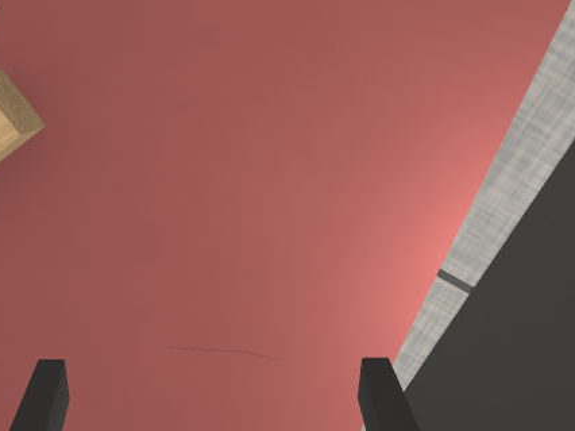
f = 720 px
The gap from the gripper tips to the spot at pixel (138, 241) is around 15 centimetres.
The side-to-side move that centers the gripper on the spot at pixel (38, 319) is 7 centimetres left.
